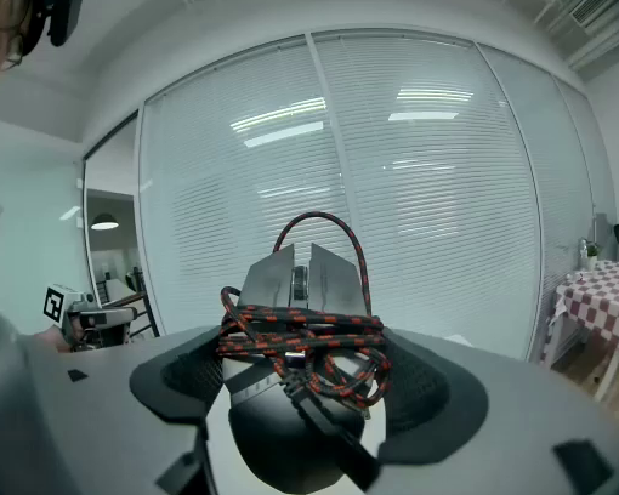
1. What is the depth value of the surface at 147,143 (inches)?
The estimated depth of the surface at 147,143 from the camera is 30.6in.
2. Camera distance of the surface at 373,235 (inches)?
The surface at 373,235 has a depth from the camera of 29.8in.
3. Estimate the distance between the camera and the surface at 408,297. Report lengths in inches.
In this image, the depth of the surface at 408,297 is roughly 30.6in.
4. Along the viewing direction, how far away is the surface at 174,296 (inches)?
The surface at 174,296 has a depth from the camera of 32.9in.
5. The surface at 399,301 is how far from the camera (inches)?
The photo places the surface at 399,301 at a depth of 30.7in.
6. distance from camera to the surface at 384,232 (inches)?
In camera coordinates, the surface at 384,232 has a depth of 29.8in.
7. Distance of the surface at 384,232 relative to the surface at 322,163 (inches)?
The real-world distance between the surface at 322,163 and the surface at 384,232 is approximately 15.8in.
8. How far from the camera would you say the surface at 322,163 is (inches)?
From the viewpoint of this photo, the surface at 322,163 is 29.4in away.
